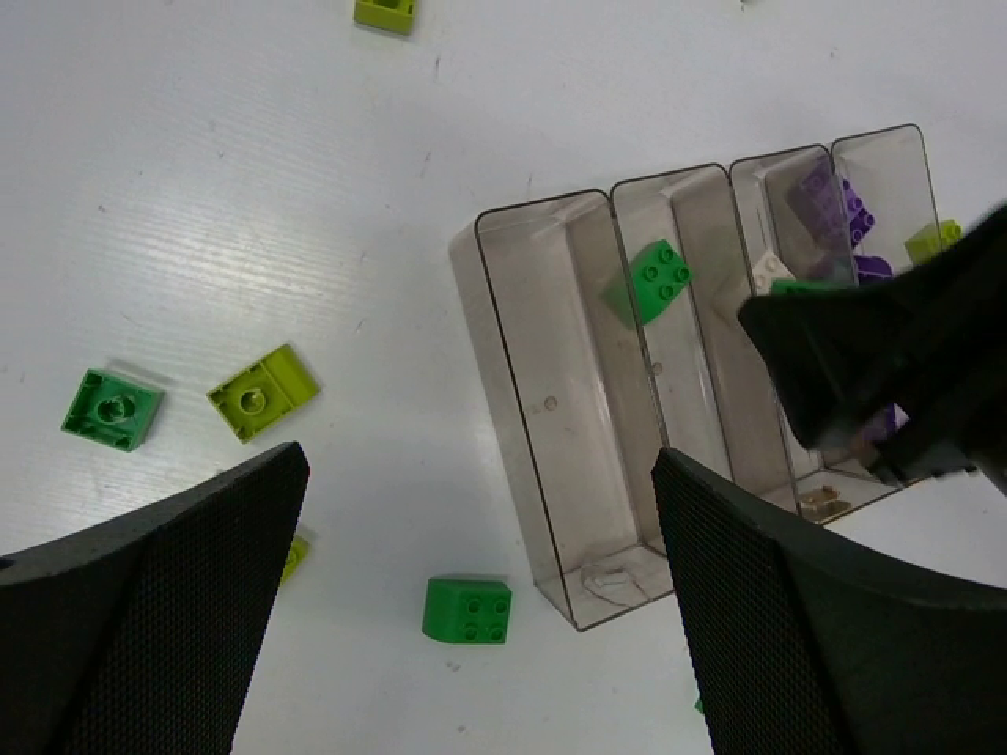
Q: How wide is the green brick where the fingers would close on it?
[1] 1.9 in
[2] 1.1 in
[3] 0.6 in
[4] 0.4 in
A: [1]
